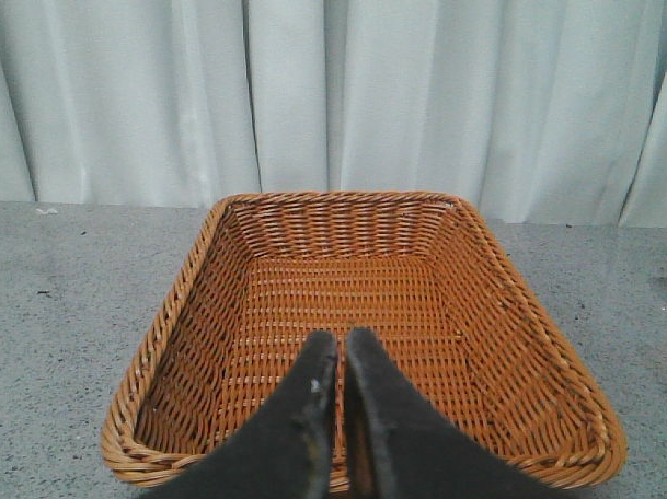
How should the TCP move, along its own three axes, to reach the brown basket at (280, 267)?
4.9 cm left, 12.7 cm down, 36.3 cm forward

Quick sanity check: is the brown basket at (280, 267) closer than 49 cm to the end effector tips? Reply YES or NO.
YES

